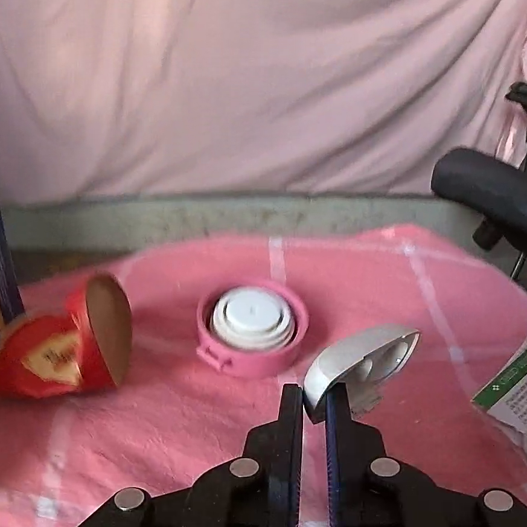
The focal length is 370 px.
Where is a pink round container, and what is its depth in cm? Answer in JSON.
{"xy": [238, 363], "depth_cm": 17.5}
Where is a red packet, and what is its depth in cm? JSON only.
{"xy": [47, 355], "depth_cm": 14.3}
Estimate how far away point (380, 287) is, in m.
0.25
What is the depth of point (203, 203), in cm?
110.1
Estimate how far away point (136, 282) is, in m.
0.22
